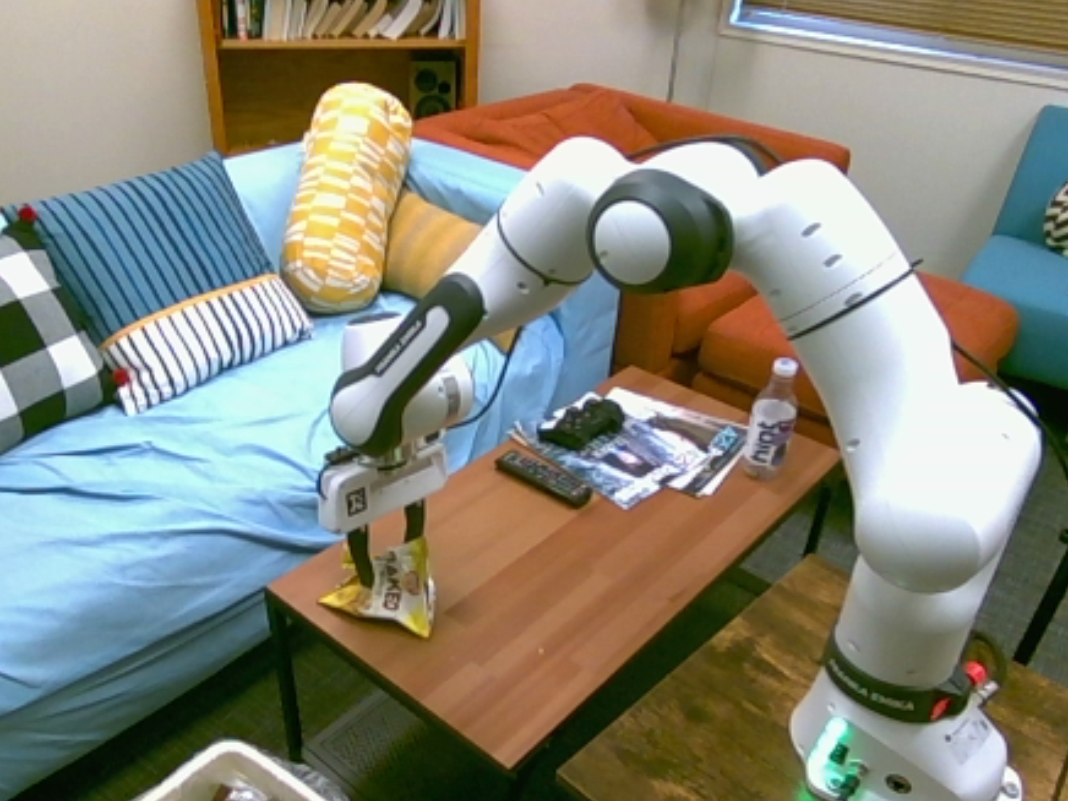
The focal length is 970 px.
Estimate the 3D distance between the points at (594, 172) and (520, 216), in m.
0.082
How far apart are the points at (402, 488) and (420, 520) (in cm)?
6.8
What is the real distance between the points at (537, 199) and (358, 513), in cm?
47.5
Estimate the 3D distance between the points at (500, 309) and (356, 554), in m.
0.433
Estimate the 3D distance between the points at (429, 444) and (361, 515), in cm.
12.9
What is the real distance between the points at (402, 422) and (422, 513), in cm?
27.7
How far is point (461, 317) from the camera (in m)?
0.952
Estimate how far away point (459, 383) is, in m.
1.116
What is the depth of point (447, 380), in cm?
110.4
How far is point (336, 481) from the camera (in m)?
1.175
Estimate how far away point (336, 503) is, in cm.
117.9
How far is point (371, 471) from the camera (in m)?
1.207
